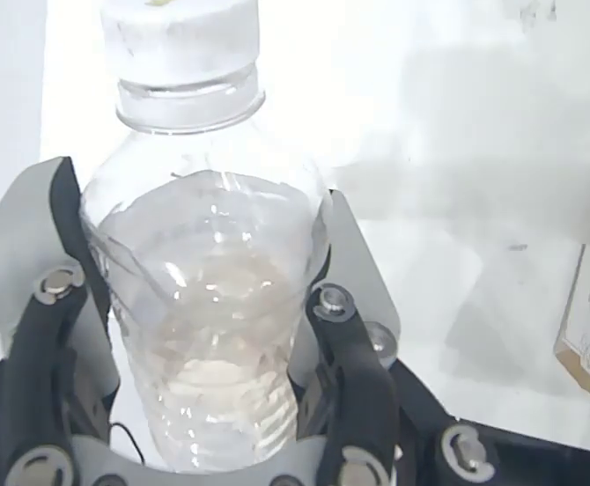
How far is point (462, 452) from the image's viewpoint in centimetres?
8.2

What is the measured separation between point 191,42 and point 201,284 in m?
0.052

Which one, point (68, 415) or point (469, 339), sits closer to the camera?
point (68, 415)

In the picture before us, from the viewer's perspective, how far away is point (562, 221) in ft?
1.110

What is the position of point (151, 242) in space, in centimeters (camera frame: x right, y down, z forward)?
(-3.1, 0.0, 9.0)

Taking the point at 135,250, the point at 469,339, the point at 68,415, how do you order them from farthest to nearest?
the point at 469,339 → the point at 135,250 → the point at 68,415

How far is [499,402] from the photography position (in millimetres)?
380

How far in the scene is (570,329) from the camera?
1.113ft

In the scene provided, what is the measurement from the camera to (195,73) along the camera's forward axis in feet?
0.273

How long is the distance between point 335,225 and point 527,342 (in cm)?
30.5

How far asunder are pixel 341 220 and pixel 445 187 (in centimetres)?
24.5

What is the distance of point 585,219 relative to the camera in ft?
1.102

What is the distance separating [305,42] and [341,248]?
26.6 centimetres

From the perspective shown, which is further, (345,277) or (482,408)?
(482,408)

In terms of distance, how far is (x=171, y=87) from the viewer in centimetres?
8.3

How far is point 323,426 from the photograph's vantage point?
8.0 cm

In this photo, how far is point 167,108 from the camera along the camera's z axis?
3.41 inches

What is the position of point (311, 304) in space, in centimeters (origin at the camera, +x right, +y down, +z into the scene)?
(0.3, 1.3, 9.8)

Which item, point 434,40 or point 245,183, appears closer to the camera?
point 245,183

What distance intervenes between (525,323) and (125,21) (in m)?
0.366

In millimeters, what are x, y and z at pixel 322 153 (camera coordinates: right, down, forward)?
(22, -72, 347)

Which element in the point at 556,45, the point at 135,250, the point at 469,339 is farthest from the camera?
the point at 469,339

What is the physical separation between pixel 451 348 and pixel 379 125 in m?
0.186
